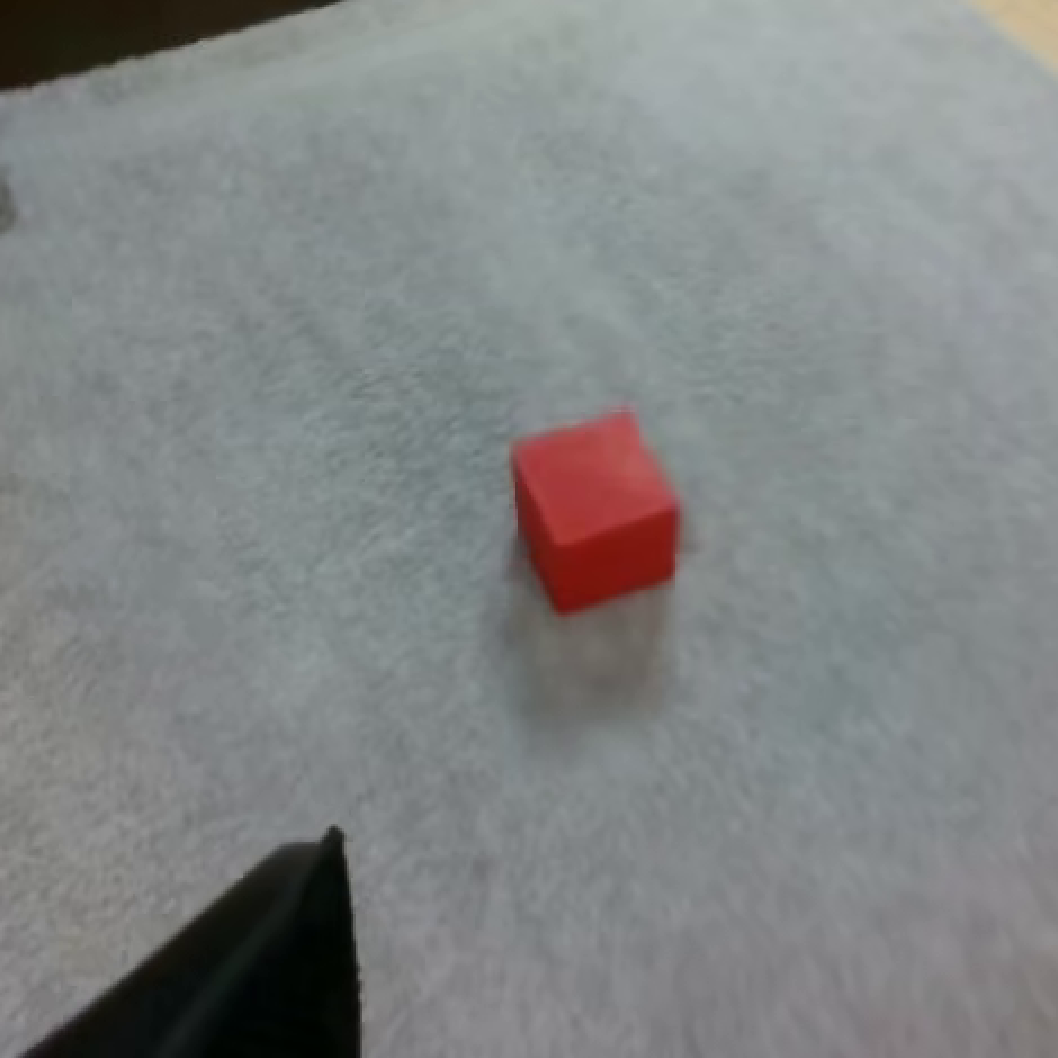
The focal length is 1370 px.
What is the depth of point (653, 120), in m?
0.554
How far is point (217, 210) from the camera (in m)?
0.508
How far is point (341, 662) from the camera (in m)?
0.404
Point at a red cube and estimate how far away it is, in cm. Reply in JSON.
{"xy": [597, 505], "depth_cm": 39.5}
